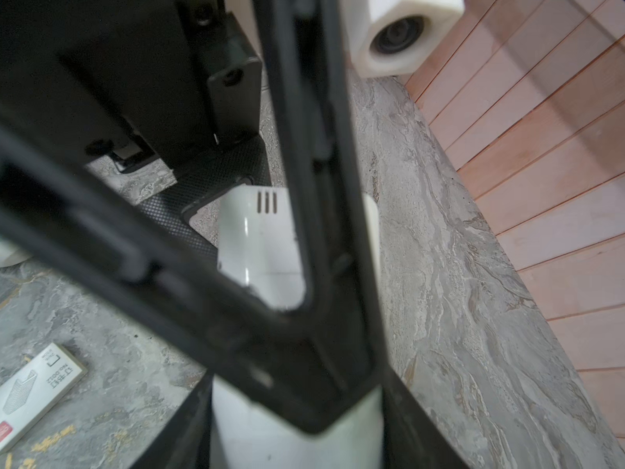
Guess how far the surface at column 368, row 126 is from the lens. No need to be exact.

Approx. 19 inches

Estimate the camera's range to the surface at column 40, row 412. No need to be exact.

Approx. 7 inches

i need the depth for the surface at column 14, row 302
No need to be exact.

Approx. 8 inches

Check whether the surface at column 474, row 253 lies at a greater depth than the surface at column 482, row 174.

No

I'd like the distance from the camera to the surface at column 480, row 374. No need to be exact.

Approx. 13 inches

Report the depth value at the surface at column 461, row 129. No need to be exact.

Approx. 21 inches

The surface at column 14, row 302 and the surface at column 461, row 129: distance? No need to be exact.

Approx. 27 inches

